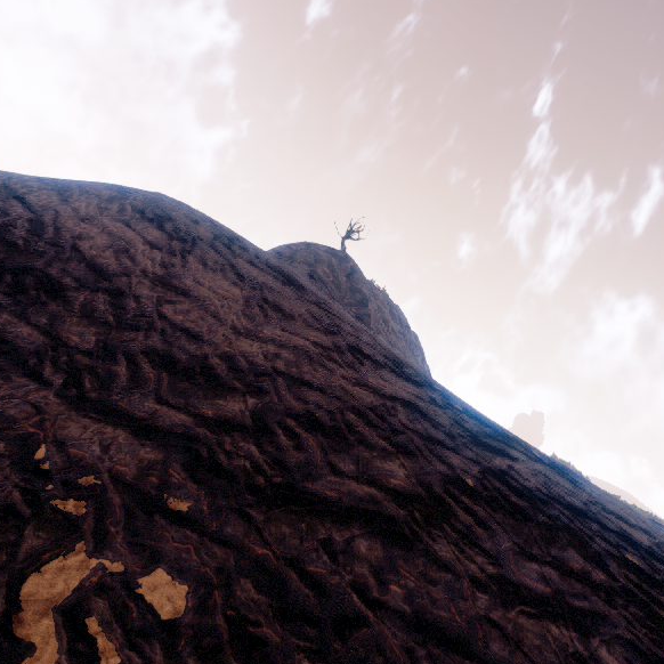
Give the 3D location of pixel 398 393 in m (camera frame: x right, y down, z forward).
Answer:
(1.69, 1.55, 9.19)

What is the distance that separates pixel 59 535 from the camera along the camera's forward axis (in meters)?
3.15

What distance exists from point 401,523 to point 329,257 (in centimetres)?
2391

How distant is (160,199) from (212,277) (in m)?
6.10

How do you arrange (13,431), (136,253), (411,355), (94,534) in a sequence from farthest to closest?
(411,355), (136,253), (13,431), (94,534)

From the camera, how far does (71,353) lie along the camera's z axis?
6.12 metres

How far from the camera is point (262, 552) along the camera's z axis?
386cm

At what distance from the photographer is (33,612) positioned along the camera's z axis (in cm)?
252

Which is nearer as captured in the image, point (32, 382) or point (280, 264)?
point (32, 382)

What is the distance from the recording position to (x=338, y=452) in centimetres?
607

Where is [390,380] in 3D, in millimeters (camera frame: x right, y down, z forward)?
(1577, 1308, 9726)

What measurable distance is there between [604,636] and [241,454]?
5131 mm

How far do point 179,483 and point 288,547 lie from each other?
4.97 feet

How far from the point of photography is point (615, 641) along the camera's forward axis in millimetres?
4357

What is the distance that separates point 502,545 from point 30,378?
7209 mm

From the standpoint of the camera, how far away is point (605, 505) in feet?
26.4

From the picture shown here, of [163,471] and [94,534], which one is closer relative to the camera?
[94,534]

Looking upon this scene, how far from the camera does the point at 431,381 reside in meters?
12.0

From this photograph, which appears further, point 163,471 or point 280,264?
point 280,264

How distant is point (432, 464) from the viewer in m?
6.66

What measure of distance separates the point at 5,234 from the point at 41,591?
27.9 ft

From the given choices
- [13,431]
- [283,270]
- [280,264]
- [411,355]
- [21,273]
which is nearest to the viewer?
[13,431]

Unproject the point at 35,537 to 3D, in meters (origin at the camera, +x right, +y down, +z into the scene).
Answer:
(-2.50, 1.74, 3.04)
